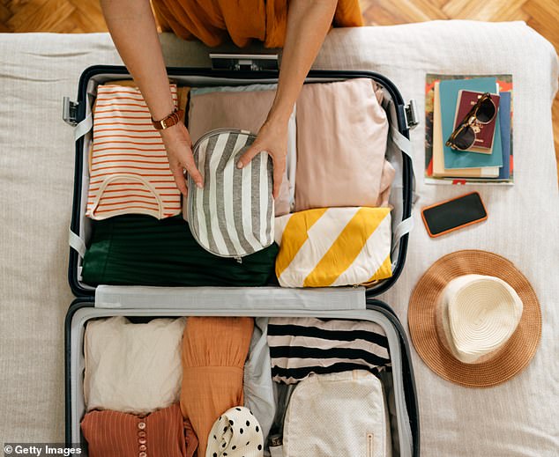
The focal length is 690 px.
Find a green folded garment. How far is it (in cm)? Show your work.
Location: (165, 257)
Opposite edges: (89, 246), (272, 269)
Apparent size = √((272 − 89)² + (269 − 246)²) = 184 px
Real size ≈ 39.5 cm
Distance from the camera = focal length × real size ÷ apparent size = 690 × 39.5 ÷ 184 = 148.1 cm
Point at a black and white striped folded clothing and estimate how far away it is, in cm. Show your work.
Location: (324, 347)
Opposite edges: (270, 348), (387, 346)
Apparent size = √((387 − 270)² + (348 − 346)²) = 117 px
Real size ≈ 25.6 cm
Distance from the camera = focal length × real size ÷ apparent size = 690 × 25.6 ÷ 117 = 151.0 cm
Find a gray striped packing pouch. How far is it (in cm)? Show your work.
Location: (231, 195)
Opposite edges: (224, 128), (240, 261)
Apparent size = √((240 − 224)² + (261 − 128)²) = 134 px
Real size ≈ 26.4 cm
Distance from the camera = focal length × real size ÷ apparent size = 690 × 26.4 ÷ 134 = 135.9 cm
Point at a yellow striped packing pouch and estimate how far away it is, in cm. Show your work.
Location: (333, 246)
Opposite edges: (279, 253), (391, 239)
Apparent size = √((391 − 279)² + (253 − 239)²) = 113 px
Real size ≈ 23.5 cm
Distance from the camera = focal length × real size ÷ apparent size = 690 × 23.5 ÷ 113 = 143.5 cm
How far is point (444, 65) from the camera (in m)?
1.630
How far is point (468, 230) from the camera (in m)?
1.597
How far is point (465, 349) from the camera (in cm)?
147.4
